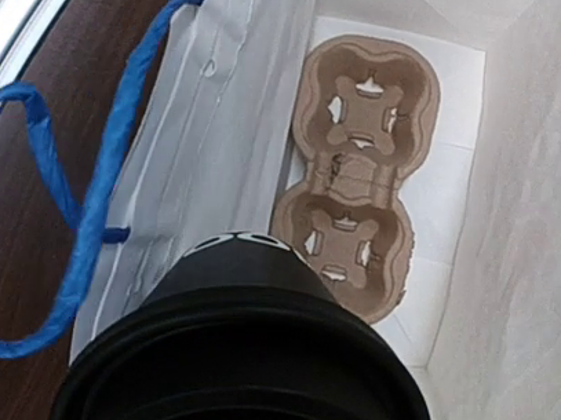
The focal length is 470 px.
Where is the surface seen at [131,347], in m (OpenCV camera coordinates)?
(-0.028, 0.026, 0.082)

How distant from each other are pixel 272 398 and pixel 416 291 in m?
0.316

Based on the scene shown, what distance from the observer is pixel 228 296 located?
0.084 metres

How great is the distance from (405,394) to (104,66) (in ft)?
0.985

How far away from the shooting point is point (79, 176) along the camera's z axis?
0.310 m

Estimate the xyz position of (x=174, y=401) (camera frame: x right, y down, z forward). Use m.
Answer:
(-0.017, 0.031, 0.070)

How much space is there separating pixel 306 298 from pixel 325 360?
0.012m

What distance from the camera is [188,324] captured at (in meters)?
0.082

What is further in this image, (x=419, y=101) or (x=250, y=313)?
(x=419, y=101)

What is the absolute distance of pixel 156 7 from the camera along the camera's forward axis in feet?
1.039

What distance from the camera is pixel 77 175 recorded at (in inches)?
12.18

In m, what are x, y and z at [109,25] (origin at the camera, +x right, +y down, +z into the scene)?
(-0.120, -0.134, 0.303)

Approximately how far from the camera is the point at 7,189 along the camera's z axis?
0.941 ft

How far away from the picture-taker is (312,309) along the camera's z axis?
0.084m

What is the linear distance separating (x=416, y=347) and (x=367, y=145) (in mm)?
167

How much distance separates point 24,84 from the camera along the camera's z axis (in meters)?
0.279

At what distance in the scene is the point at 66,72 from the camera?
0.967 ft

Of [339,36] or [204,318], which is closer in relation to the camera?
[204,318]

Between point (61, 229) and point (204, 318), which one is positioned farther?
point (61, 229)

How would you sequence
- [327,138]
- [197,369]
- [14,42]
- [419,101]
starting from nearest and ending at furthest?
[197,369]
[14,42]
[419,101]
[327,138]

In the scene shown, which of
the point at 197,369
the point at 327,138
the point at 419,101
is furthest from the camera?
the point at 327,138

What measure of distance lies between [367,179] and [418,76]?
88mm
